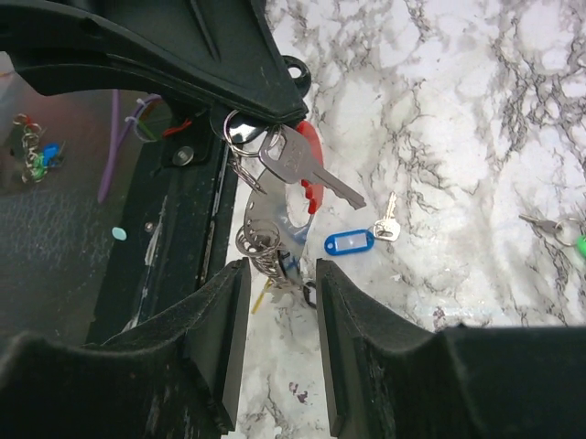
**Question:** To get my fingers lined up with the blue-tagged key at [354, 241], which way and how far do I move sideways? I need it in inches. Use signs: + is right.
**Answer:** 2.5

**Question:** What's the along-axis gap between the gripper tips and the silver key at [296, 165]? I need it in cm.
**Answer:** 2.9

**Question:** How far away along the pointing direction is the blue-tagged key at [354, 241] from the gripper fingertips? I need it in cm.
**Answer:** 12.9

